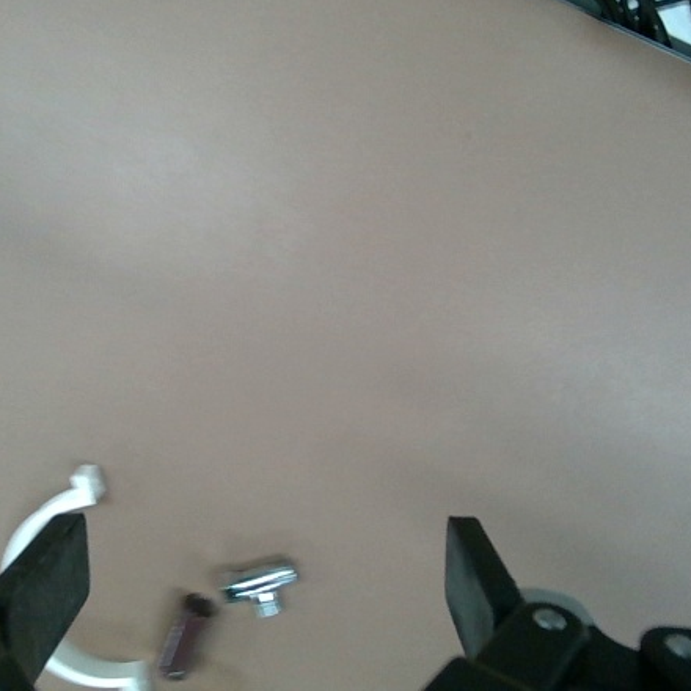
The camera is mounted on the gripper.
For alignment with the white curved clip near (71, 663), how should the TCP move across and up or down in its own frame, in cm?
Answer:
Move 18.5 cm left and 25.3 cm down.
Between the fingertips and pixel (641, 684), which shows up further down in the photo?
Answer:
In the photo, pixel (641, 684) appears further down.
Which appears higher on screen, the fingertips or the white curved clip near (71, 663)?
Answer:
In the camera image, the fingertips appear higher than the white curved clip near (71, 663).
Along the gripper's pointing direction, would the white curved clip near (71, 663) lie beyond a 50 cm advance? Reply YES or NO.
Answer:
NO
